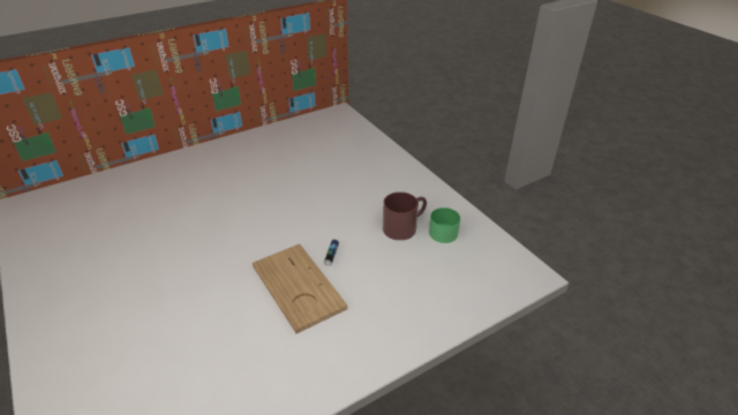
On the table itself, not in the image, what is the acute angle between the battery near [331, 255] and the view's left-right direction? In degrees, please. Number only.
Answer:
79
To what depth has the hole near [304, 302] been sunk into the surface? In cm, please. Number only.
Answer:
0.7
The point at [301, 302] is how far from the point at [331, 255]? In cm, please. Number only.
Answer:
13.1
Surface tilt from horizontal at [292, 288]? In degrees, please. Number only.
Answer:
0
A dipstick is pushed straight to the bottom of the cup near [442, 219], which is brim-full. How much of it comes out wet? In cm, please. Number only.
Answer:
4.6
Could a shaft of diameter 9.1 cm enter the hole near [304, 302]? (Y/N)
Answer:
N
